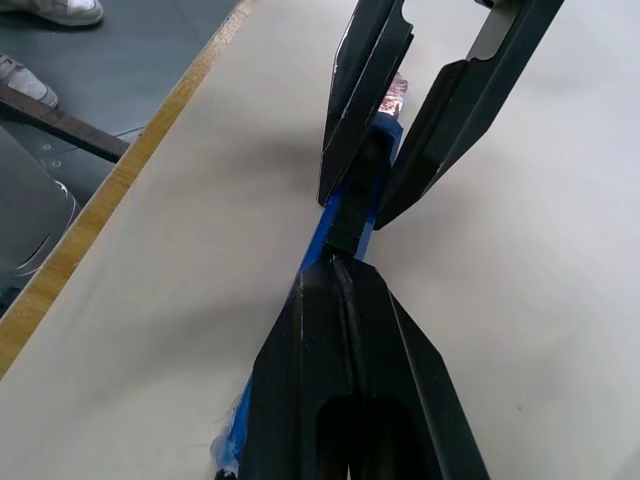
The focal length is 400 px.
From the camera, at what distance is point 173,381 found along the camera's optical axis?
99 mm

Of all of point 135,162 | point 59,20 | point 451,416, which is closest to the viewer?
point 451,416

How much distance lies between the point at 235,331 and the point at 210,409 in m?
0.020

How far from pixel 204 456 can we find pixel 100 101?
976 mm

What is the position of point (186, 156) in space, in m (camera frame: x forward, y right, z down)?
(0.127, -0.041, -0.026)

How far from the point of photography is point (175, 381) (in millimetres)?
99

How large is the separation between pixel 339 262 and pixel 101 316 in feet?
0.207

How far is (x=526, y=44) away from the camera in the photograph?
88 mm

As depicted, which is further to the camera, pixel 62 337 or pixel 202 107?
pixel 202 107

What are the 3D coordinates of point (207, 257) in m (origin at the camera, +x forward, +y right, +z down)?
(0.115, -0.031, 0.006)

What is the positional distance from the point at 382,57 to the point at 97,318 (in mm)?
95

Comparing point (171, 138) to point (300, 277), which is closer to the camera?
point (300, 277)

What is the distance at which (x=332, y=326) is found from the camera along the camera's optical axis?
0.065 m

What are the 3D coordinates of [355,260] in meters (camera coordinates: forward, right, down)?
(0.090, 0.009, 0.005)

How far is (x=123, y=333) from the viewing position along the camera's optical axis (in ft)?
0.330

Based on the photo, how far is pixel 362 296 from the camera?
7.1cm

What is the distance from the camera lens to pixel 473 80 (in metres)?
0.090

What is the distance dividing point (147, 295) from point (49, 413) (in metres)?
0.034

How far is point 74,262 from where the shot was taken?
0.096m

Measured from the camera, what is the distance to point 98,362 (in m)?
0.096

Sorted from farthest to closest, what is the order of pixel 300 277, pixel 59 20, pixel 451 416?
pixel 59 20 > pixel 300 277 > pixel 451 416
